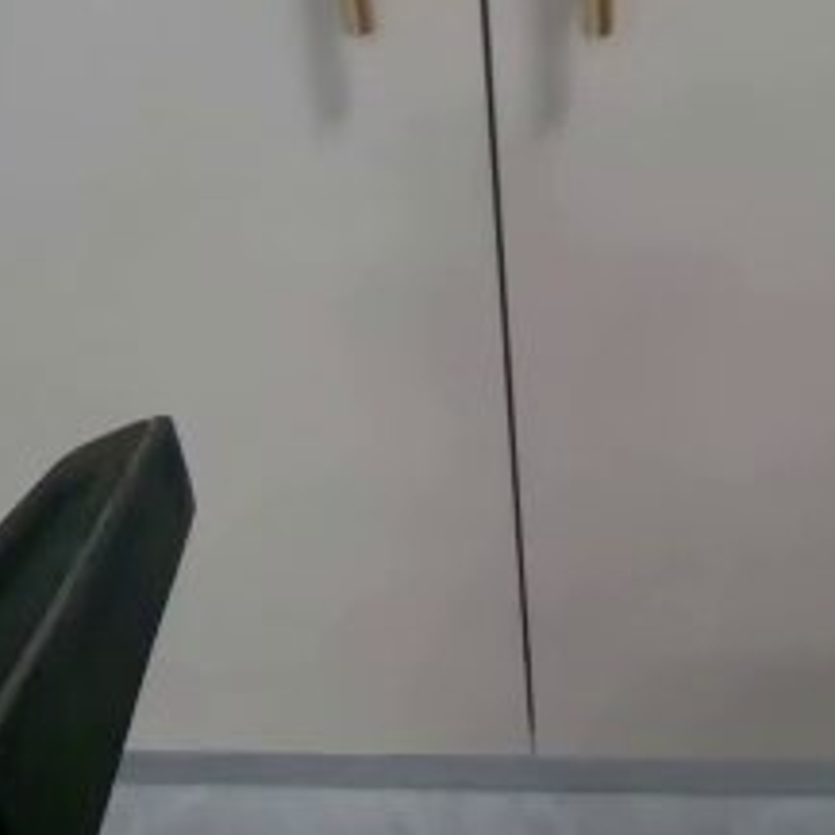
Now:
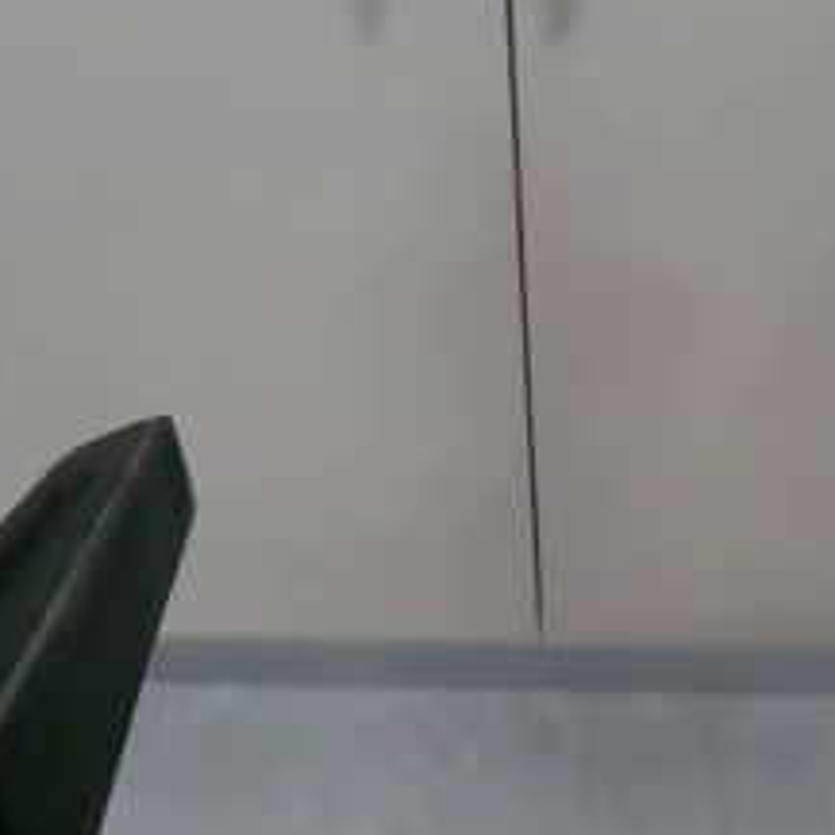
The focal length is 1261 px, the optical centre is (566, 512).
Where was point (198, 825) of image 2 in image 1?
out of view
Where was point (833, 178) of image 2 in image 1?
out of view
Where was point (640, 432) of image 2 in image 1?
[642, 546]
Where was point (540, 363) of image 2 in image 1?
[530, 476]
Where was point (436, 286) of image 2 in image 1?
[411, 396]
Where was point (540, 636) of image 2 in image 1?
[532, 744]
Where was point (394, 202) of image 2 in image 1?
[361, 307]
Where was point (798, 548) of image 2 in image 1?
[815, 662]
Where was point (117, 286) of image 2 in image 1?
[51, 396]
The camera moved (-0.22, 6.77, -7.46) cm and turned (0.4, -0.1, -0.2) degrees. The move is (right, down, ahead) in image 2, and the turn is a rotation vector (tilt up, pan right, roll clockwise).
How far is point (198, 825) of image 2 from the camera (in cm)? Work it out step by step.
Match in image 1: out of view, so can't triangulate
Depth by eye ≈ 89.7 cm
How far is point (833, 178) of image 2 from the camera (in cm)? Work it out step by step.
Match in image 1: out of view, so can't triangulate
Depth by eye ≈ 60.9 cm
